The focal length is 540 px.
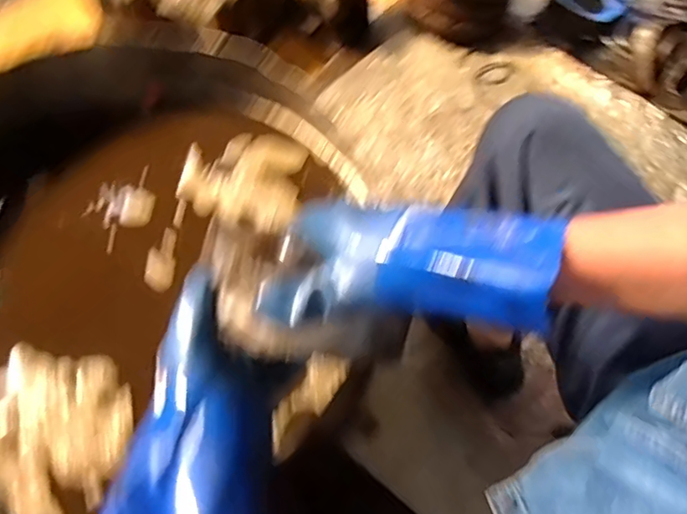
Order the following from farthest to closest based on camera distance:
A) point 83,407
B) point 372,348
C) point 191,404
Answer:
point 83,407, point 372,348, point 191,404

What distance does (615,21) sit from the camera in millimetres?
1229

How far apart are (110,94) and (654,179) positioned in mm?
1057

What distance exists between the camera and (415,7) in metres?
1.21

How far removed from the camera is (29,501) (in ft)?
1.96

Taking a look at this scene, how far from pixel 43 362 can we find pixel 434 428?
554mm

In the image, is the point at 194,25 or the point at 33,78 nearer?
the point at 33,78

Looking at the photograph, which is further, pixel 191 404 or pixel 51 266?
pixel 51 266

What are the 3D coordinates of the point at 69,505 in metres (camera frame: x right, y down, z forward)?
(-0.266, 0.244, 0.597)

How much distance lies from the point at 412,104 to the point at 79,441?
2.819ft

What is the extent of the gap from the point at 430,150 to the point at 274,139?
44.3cm

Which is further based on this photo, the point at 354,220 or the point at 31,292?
the point at 31,292

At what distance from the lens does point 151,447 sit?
14.30 inches

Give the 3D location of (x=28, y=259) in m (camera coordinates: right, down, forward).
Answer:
(-0.367, 0.000, 0.703)

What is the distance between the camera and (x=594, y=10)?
4.049 ft

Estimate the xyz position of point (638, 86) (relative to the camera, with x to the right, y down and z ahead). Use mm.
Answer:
(698, -405, 1182)

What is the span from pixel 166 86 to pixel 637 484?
74.0cm

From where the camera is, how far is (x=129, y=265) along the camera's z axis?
0.70 meters

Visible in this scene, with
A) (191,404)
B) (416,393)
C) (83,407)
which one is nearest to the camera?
(191,404)

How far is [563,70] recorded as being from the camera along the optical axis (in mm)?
1181

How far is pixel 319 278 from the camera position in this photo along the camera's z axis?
38.5 centimetres

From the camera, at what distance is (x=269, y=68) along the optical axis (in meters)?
0.71

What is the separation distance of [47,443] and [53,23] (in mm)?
1037
